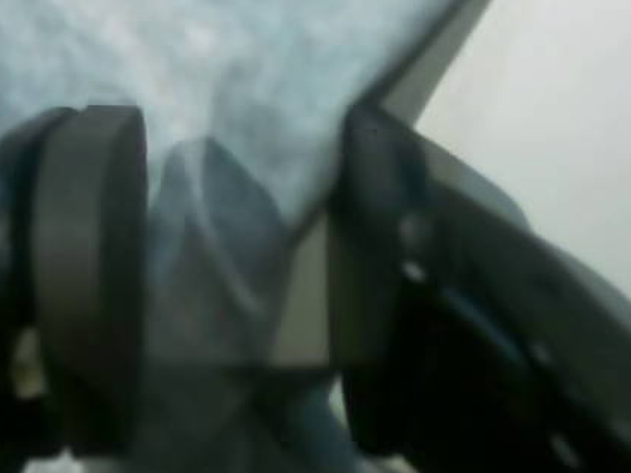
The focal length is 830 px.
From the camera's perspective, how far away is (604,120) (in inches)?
4.29

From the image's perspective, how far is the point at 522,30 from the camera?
0.109 meters

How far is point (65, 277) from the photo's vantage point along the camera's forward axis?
3.22 inches

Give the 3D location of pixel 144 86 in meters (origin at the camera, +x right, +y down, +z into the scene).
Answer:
(-0.025, -0.022, 0.121)

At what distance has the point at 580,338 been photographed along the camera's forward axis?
0.073 meters

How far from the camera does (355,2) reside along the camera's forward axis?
108 mm

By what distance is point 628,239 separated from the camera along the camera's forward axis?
0.111m

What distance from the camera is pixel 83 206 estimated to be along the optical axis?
8.3 centimetres

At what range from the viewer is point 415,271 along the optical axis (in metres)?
0.084

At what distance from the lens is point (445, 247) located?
8.5 centimetres
